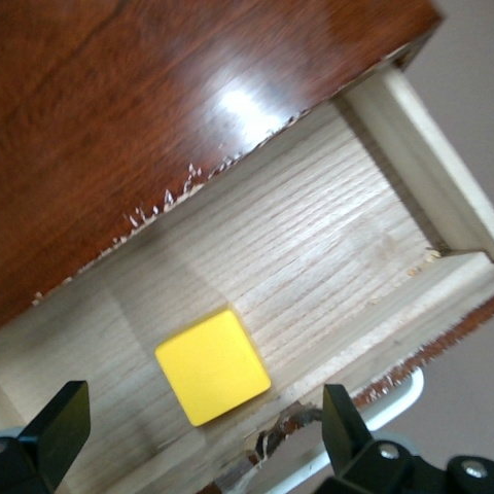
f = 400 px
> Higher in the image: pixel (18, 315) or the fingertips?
pixel (18, 315)
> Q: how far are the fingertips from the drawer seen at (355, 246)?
~15.4 centimeters
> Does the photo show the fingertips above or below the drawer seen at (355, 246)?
below
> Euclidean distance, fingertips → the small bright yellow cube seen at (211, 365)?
~5.5 centimeters
